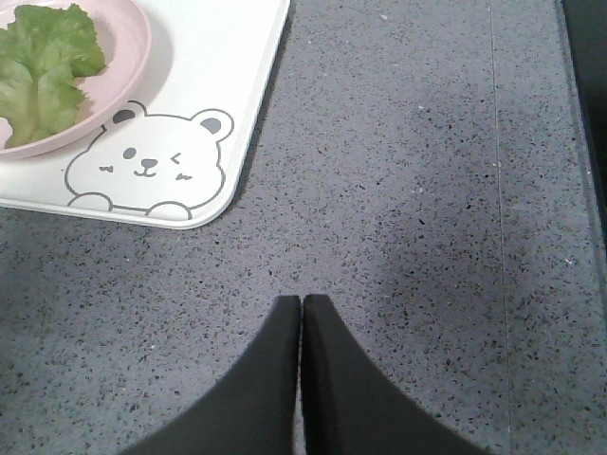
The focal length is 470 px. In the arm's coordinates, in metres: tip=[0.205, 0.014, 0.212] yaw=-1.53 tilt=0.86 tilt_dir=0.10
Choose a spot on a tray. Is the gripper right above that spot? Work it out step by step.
Tray: at (161, 166)
Going straight down, the gripper lands at: (315, 402)
Gap right in the picture ≈ -0.109 m
Gap up in the picture ≈ 0.159 m
Picture right, in the arm's axes = (cos(yaw), sin(yaw)) = (cos(-1.53), sin(-1.53)) = (0.041, -0.999)
Picture up, in the arm's axes = (-sin(yaw), cos(yaw)) = (0.999, 0.041)
Move = gap right · picture right + gap up · picture up = -0.109 · (0.041, -0.999) + 0.159 · (0.999, 0.041) = (0.154, 0.115) m
Goal = tip + move = (0.205, 0.014) + (0.154, 0.115) = (0.359, 0.129) m
Length of the move = √(0.154² + 0.115²) = 0.192 m
Lined up (within 0.02 m)? 0.192 ≥ 0.02, so no
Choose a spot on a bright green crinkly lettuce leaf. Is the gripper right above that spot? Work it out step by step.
Bright green crinkly lettuce leaf: at (49, 47)
Going straight down, the gripper lands at: (315, 402)
Gap right in the picture ≈ -0.209 m
Gap up in the picture ≈ 0.264 m
Picture right, in the arm's axes = (cos(yaw), sin(yaw)) = (cos(-1.53), sin(-1.53)) = (0.041, -0.999)
Picture up, in the arm's axes = (-sin(yaw), cos(yaw)) = (0.999, 0.041)
Move = gap right · picture right + gap up · picture up = -0.209 · (0.041, -0.999) + 0.264 · (0.999, 0.041) = (0.255, 0.220) m
Goal = tip + move = (0.205, 0.014) + (0.255, 0.220) = (0.460, 0.234) m
Length of the move = √(0.255² + 0.220²) = 0.337 m
Lined up (within 0.02 m)? 0.337 ≥ 0.02, so no
